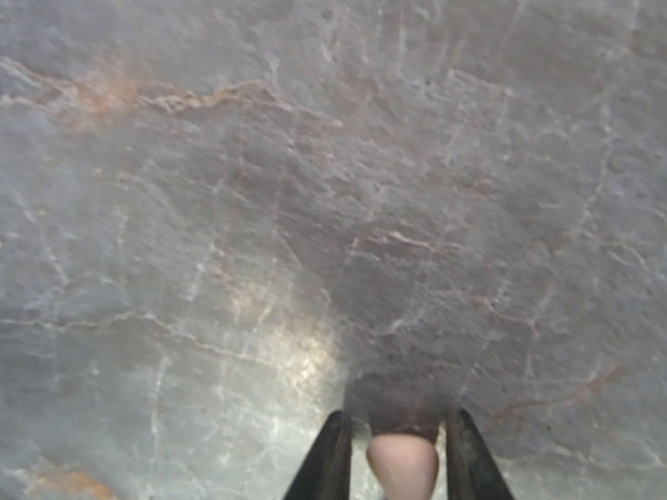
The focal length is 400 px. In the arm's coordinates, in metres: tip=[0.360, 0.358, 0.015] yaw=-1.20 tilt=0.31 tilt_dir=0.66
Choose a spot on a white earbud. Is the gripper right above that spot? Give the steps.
White earbud: pixel (400, 455)
Where the gripper would land: (396, 437)
Offset right in the picture ≈ 0.002 m
Offset up in the picture ≈ -0.002 m
Picture right, in the arm's axes = (cos(yaw), sin(yaw)) = (cos(-1.20), sin(-1.20)) = (0.362, -0.932)
Picture up, in the arm's axes = (-sin(yaw), cos(yaw)) = (0.932, 0.362)
Move = offset right × picture right + offset up × picture up = 0.002 × (0.362, -0.932) + (-0.002) × (0.932, 0.362) = (-0.001, -0.003) m
New position = tip + move = (0.360, 0.358) + (-0.001, -0.003) = (0.359, 0.355) m
Distance to move = √((-0.001)² + (-0.003)²) = 0.003 m
Lined up (within 0.02 m)? 0.003 < 0.02, so yes
